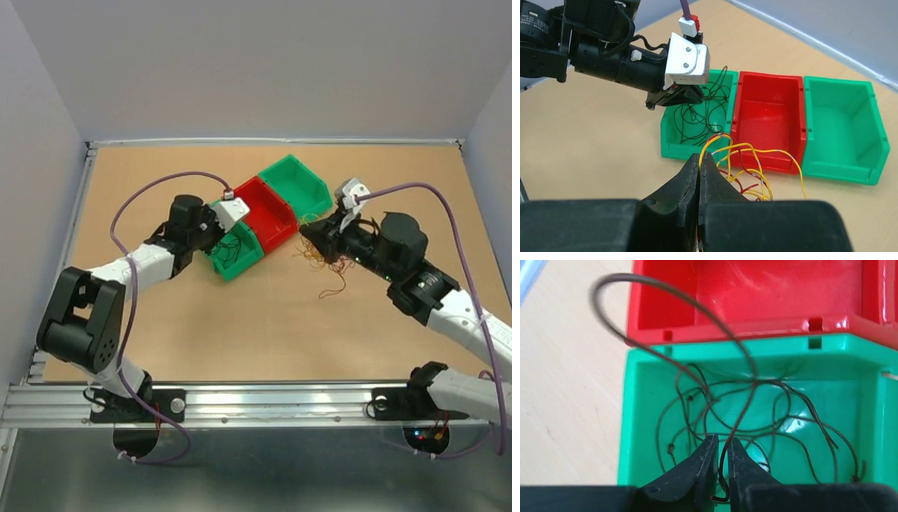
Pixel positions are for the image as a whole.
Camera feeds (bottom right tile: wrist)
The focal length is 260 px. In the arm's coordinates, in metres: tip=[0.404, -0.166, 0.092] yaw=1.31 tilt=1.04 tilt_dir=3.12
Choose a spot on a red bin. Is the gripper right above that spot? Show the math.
Red bin: pixel (770, 290)
Spot straight below the gripper: (758, 439)
Error right in the picture ≈ 0.015 m
Error up in the picture ≈ 0.128 m
Picture right, in the arm's axes = (cos(yaw), sin(yaw)) = (cos(1.31), sin(1.31)) = (0.258, 0.966)
Picture up, in the arm's axes = (-sin(yaw), cos(yaw)) = (-0.966, 0.258)
Move = error right × picture right + error up × picture up = 0.015 × (0.258, 0.966) + 0.128 × (-0.966, 0.258) = (-0.120, 0.048) m
New position = tip + move = (0.404, -0.166) + (-0.120, 0.048) = (0.284, -0.118) m
Distance to move = √((-0.120)² + 0.048²) = 0.129 m
Lined up (within 0.02 m)? 0.129 ≥ 0.02, so no
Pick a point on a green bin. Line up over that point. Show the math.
Green bin: pixel (888, 422)
Spot straight below the gripper: (758, 439)
Error right in the picture ≈ 0.092 m
Error up in the picture ≈ 0.010 m
Picture right, in the arm's axes = (cos(yaw), sin(yaw)) = (cos(1.31), sin(1.31)) = (0.258, 0.966)
Picture up, in the arm's axes = (-sin(yaw), cos(yaw)) = (-0.966, 0.258)
Move = error right × picture right + error up × picture up = 0.092 × (0.258, 0.966) + 0.010 × (-0.966, 0.258) = (0.014, 0.091) m
New position = tip + move = (0.404, -0.166) + (0.014, 0.091) = (0.418, -0.075) m
Distance to move = √(0.014² + 0.091²) = 0.092 m
Lined up before moving (within 0.02 m)? 0.092 ≥ 0.02, so no
